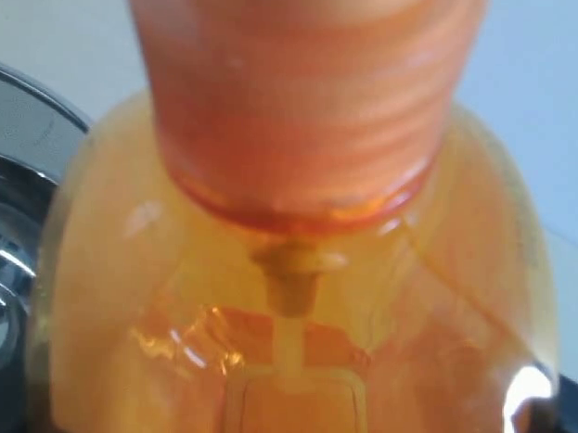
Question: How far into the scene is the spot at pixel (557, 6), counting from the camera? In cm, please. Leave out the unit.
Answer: 31.6

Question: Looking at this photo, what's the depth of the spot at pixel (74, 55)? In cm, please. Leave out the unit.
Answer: 31.8

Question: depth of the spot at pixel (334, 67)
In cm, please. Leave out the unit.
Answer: 48.6

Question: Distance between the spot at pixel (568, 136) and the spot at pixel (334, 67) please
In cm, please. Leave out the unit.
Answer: 23.1

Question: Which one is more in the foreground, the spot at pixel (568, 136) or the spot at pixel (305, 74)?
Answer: spot at pixel (568, 136)

